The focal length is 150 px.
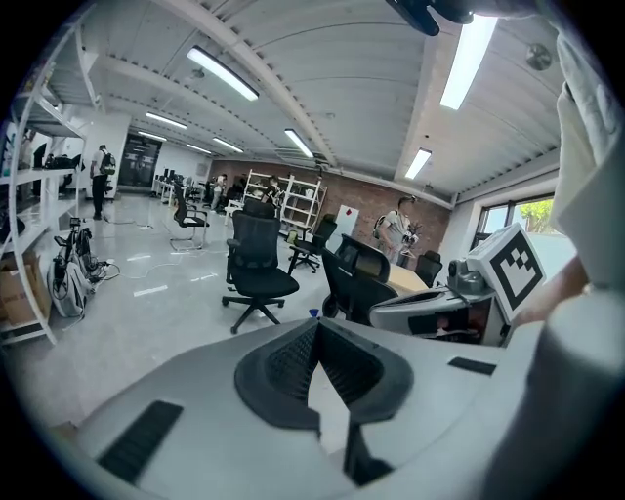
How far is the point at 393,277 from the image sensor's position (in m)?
1.311

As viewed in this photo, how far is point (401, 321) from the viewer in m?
0.135

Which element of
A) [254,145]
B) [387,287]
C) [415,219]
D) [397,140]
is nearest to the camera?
[387,287]

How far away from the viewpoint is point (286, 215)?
5130mm

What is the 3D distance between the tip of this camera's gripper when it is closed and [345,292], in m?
0.841

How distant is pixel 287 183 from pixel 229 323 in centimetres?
485.8

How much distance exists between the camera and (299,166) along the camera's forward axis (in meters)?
4.977

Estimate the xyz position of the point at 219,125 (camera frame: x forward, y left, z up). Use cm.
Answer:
(321.8, 288.8, 371.0)

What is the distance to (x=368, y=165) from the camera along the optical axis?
389.1cm

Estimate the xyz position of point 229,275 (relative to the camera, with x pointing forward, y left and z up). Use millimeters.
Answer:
(1070, 674, -227)

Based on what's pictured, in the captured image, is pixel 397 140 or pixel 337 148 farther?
pixel 337 148

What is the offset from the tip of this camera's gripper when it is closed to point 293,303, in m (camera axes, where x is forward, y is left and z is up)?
(1.603, 0.264, -0.625)

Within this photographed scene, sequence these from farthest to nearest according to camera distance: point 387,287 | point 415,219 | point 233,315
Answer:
point 415,219
point 233,315
point 387,287

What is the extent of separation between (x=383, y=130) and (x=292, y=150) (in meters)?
3.134

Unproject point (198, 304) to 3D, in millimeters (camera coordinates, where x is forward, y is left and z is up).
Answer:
(1141, 1105, -542)

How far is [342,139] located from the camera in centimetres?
301.0

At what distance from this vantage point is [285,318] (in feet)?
4.645

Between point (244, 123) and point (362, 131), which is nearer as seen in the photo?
point (362, 131)

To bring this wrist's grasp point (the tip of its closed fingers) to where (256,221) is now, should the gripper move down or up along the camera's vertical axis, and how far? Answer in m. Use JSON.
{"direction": "up", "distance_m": 0.327}

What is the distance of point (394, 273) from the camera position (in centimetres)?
146.3

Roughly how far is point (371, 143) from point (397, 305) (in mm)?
3721

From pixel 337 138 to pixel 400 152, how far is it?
4.948ft

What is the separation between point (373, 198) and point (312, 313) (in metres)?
3.998

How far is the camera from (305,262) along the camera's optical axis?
3.051 m

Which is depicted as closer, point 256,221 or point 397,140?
point 256,221

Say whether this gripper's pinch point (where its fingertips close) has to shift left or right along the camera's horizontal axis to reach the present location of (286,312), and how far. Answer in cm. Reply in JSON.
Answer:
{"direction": "left", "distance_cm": 31.1}

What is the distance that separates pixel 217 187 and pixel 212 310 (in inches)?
217.17
